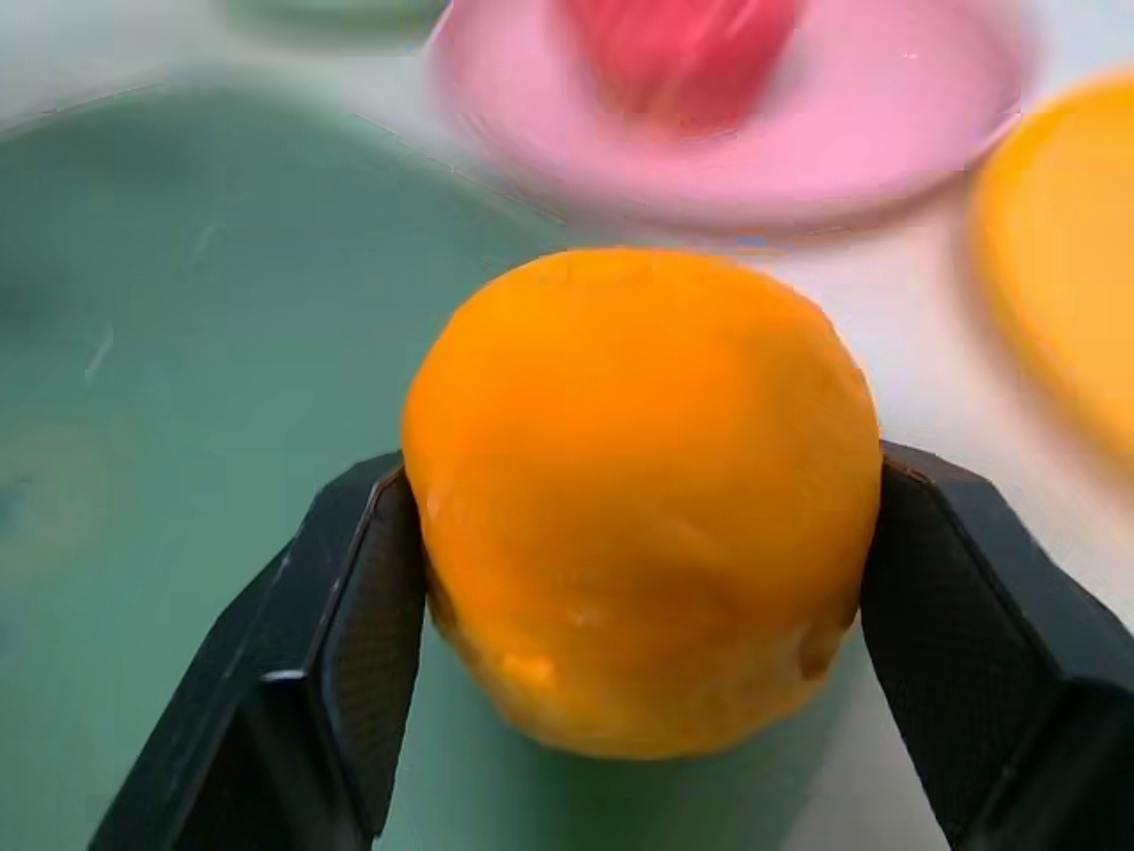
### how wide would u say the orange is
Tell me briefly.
Looks like 0.051 m.

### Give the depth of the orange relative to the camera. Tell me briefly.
I'd say 0.069 m.

